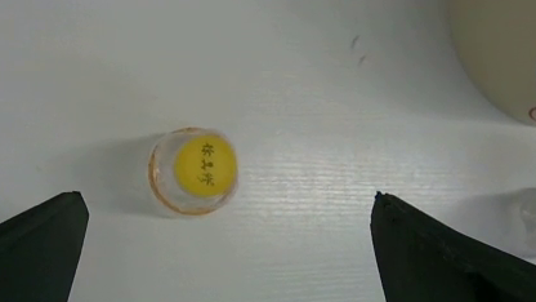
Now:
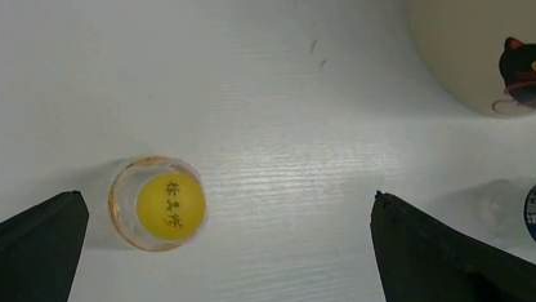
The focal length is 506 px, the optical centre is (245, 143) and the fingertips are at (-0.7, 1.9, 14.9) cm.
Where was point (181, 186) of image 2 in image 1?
[215, 148]
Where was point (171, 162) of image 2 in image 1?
[208, 132]
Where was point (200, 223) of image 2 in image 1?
[231, 189]
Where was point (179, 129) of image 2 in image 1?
[219, 110]
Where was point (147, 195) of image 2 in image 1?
[184, 155]
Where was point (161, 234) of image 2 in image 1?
[195, 192]
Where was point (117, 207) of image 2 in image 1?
[157, 168]
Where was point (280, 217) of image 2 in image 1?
[309, 202]
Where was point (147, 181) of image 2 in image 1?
[186, 143]
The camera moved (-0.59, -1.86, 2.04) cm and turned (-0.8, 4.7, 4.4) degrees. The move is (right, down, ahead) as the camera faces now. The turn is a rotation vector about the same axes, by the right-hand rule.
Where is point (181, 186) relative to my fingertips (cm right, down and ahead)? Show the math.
In image 1: (215, 148)
Lens distortion: small
With the camera's turn undone = (215, 148) rotated by (0.8, -4.7, -4.4) degrees = (173, 145)
Parallax in y = 145 - 186 = -41 px
Pixels from centre = 145 - 143 = 2 px
Depth = (focal length * move down - pixels from centre * move ahead) / parallax = (506 * (-1.86) - 2 * 2.04) / (-41) = (-941.16 - 4.08) / (-41) = -945.24 / (-41) = 23.1 cm
Right of the camera = (x - centre x) * depth / focal length = (181 - 245) * 23.1 / 506 = -2.9 cm
Down from the camera = (y - centre y) * depth / focal length = (186 - 143) * 23.1 / 506 = 2.0 cm
Offset = (right, down, depth) - fingertips = (-2.9, 2.0, 23.1) - (-0.7, 1.9, 14.9) = (-2.2, 0.1, 8.2) cm
Between the fingers? no
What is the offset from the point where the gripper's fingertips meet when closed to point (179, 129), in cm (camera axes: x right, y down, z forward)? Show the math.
In image 1: (219, 110)
Lens distortion: small
With the camera's turn undone = (219, 110) rotated by (0.8, -4.7, -4.4) degrees = (174, 106)
Parallax in y = 106 - 129 = -23 px
Pixels from centre = 106 - 143 = -37 px
Depth = (focal length * move down - pixels from centre * move ahead) / parallax = (506 * (-1.86) - (-37) * 2.04) / (-23) = (-941.16 - (-75.48)) / (-23) = -865.68 / (-23) = 37.6 cm
Right of the camera = (x - centre x) * depth / focal length = (179 - 245) * 37.6 / 506 = -4.9 cm
Down from the camera = (y - centre y) * depth / focal length = (129 - 143) * 37.6 / 506 = -1.0 cm
Offset = (right, down, depth) - fingertips = (-4.9, -1.0, 37.6) - (-0.7, 1.9, 14.9) = (-4.2, -2.9, 22.7) cm
Between the fingers? no
